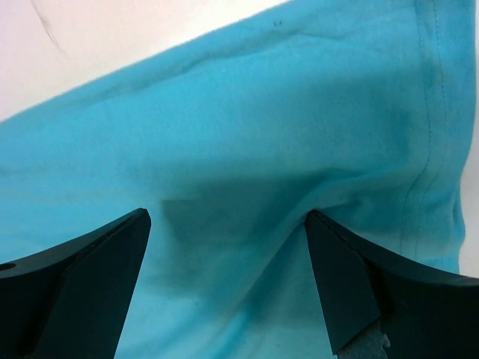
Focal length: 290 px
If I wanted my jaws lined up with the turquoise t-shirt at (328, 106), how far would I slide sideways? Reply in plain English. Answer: 0.045 m right or so.
